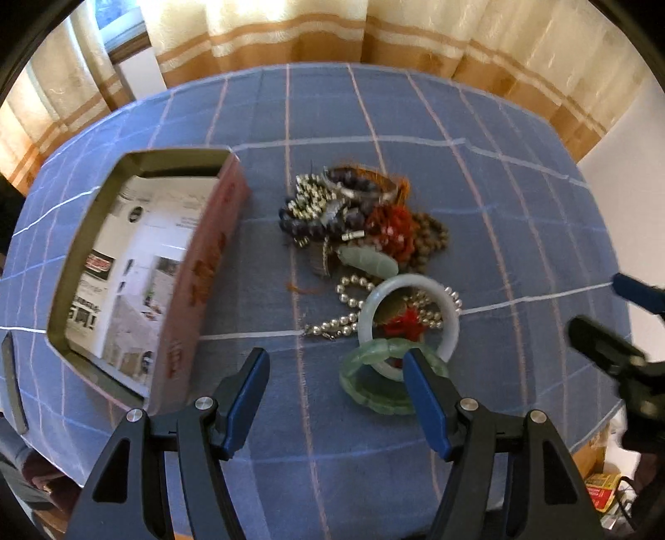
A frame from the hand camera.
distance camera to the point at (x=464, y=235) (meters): 0.20
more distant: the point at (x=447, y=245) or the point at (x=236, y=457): point at (x=447, y=245)
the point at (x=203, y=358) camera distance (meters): 0.16
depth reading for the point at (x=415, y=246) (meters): 0.18
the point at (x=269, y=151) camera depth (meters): 0.22
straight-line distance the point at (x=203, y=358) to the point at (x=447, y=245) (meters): 0.21
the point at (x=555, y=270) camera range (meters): 0.20
